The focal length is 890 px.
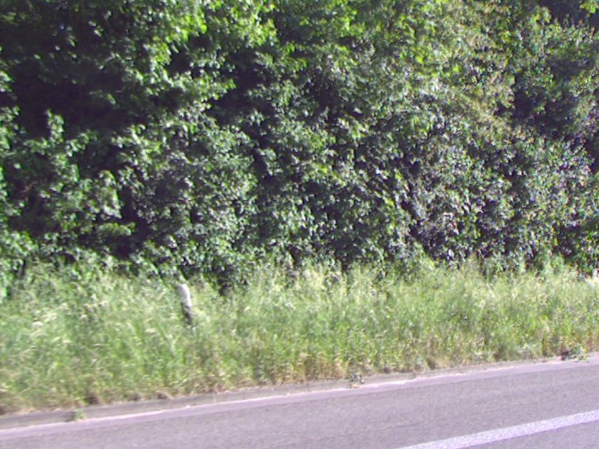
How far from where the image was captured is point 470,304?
13.7 m

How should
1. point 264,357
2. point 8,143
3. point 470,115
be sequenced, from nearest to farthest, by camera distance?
point 264,357
point 8,143
point 470,115

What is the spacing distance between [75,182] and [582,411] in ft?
25.2

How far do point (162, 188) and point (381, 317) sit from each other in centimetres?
393

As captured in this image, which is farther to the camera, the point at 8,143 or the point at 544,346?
the point at 544,346

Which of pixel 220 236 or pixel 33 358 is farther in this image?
pixel 220 236

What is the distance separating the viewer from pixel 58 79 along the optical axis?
14136 millimetres

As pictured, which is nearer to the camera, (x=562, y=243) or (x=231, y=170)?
(x=231, y=170)

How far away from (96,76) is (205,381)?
21.2 ft

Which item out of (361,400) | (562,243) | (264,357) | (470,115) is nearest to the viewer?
(361,400)

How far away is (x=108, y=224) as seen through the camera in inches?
504

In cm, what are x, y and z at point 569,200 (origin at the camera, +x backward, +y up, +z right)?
(-2118, 53, 630)

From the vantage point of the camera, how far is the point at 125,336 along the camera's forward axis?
9.50 meters

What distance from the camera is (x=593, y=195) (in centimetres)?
2193

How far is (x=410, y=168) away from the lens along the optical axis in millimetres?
18225

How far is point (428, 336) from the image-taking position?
12501mm

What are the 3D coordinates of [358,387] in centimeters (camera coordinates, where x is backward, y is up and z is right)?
(-1053, -187, 69)

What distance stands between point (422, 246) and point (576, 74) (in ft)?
25.9

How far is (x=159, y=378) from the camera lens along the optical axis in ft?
30.4

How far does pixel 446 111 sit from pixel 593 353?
6216 millimetres

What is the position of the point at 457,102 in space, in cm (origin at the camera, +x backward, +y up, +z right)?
(-1894, 246, 330)

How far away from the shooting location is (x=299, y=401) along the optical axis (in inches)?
367

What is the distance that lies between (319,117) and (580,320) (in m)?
5.60
